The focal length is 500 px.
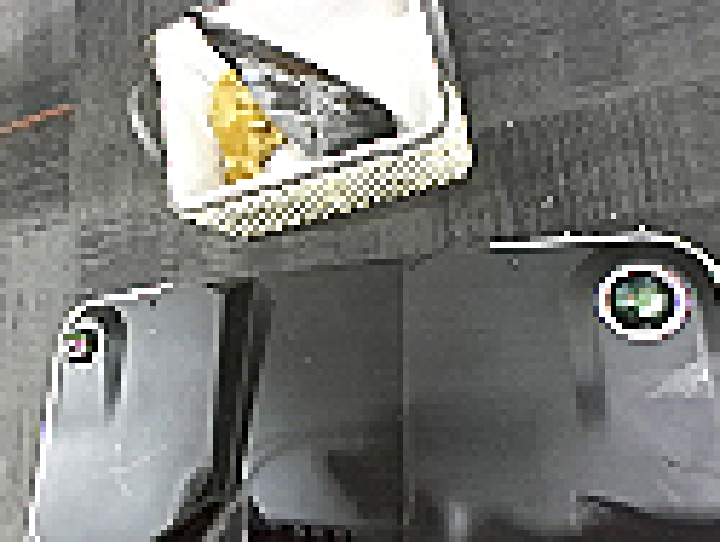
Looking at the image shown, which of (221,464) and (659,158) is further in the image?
(659,158)

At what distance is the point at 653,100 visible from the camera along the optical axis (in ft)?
2.117

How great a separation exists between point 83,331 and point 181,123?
12.88 inches

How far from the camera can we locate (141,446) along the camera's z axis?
0.491 m

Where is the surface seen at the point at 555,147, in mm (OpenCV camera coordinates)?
(256, -163, 676)

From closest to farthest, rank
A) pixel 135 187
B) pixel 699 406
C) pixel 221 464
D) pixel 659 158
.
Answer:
pixel 699 406 → pixel 221 464 → pixel 659 158 → pixel 135 187

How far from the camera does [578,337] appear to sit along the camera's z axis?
1.245ft

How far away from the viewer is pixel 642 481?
1.133ft

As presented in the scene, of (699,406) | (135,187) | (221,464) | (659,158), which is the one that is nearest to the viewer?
(699,406)

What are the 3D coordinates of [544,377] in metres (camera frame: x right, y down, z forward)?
(0.138, 0.080, 0.384)

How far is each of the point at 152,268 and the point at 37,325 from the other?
29.6 centimetres

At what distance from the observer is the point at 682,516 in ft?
1.094

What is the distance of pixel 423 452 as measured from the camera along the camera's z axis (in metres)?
0.415

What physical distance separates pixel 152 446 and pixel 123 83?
76.0cm

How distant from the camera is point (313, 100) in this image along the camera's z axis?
57.6 centimetres

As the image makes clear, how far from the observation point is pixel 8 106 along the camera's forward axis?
1063mm

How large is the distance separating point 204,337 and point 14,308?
0.721 meters

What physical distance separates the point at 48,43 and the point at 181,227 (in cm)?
57.2

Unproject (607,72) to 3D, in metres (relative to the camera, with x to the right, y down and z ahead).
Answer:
(0.319, -0.257, 0.668)

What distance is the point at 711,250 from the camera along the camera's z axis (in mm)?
602

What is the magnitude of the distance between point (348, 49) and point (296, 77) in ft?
0.871

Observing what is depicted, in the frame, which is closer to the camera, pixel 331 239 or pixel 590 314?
pixel 590 314

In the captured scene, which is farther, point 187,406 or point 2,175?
point 2,175
